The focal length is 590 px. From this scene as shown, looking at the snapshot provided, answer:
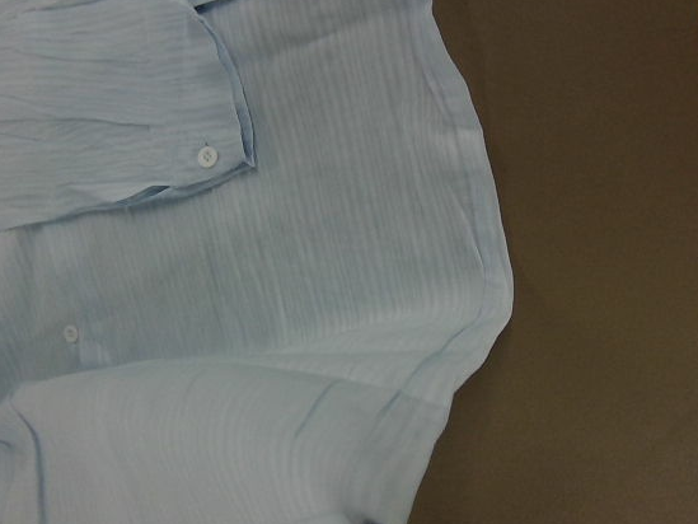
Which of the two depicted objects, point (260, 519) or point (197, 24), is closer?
point (260, 519)

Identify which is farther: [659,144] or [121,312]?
[121,312]

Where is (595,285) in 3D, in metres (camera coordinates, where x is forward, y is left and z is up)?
(0.293, -0.122, -0.012)

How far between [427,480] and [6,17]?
38.1cm

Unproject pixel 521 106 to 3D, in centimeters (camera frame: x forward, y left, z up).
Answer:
(28.5, -8.4, 7.6)

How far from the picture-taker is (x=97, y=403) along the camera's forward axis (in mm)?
275

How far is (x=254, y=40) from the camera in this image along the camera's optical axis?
1.037 feet

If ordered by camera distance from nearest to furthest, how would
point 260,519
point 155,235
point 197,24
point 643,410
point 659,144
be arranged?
point 260,519
point 659,144
point 643,410
point 197,24
point 155,235

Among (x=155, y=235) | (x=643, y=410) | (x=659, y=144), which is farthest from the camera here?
(x=155, y=235)

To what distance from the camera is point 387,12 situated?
29.3 cm

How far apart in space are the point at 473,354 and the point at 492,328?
1.7cm

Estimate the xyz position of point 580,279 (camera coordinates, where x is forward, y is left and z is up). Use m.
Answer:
(0.295, -0.115, -0.008)

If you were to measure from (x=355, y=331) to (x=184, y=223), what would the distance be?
0.123m

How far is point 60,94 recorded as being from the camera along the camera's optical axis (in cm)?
36.2

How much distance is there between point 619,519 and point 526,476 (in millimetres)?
51

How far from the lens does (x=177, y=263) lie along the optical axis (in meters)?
0.363

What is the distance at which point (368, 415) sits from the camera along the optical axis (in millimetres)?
198

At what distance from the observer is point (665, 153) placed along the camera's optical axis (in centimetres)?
27.0

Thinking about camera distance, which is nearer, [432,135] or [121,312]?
[432,135]

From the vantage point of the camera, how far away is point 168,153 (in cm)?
34.8

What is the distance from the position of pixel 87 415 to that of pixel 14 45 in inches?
9.52

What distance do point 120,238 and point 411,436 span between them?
0.853 feet

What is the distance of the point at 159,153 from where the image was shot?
1.148 feet
